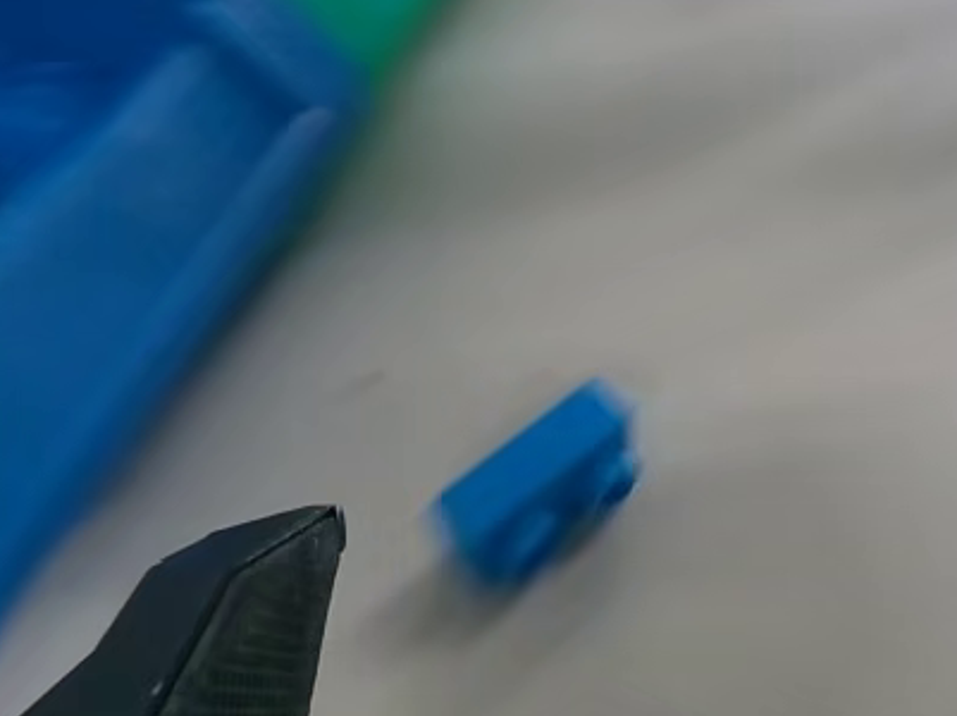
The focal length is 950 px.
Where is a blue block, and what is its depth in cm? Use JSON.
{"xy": [564, 471], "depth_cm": 13.9}
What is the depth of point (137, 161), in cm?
14.1
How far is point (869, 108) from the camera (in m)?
0.195
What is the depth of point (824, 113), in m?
0.196
